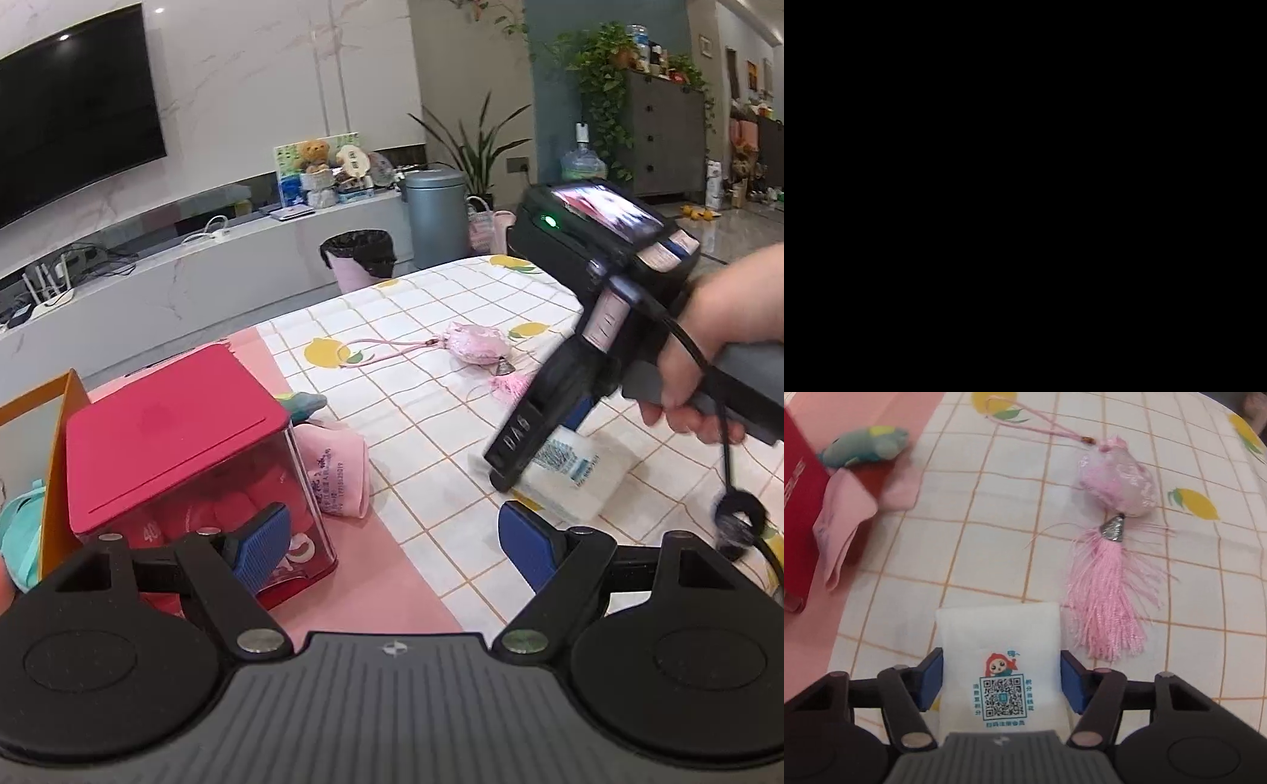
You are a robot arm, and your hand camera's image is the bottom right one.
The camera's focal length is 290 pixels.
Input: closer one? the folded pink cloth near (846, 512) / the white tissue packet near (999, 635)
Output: the white tissue packet
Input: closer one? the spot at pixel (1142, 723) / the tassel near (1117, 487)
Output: the spot at pixel (1142, 723)
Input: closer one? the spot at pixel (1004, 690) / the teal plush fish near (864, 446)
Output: the spot at pixel (1004, 690)
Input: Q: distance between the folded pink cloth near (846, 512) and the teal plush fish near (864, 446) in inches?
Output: 2.6 inches
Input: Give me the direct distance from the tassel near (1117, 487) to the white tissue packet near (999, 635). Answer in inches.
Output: 4.7 inches
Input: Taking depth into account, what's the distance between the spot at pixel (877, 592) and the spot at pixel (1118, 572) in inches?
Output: 6.3 inches
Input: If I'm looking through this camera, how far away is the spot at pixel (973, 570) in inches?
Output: 7.1 inches
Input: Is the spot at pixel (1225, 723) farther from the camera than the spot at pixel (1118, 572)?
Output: no
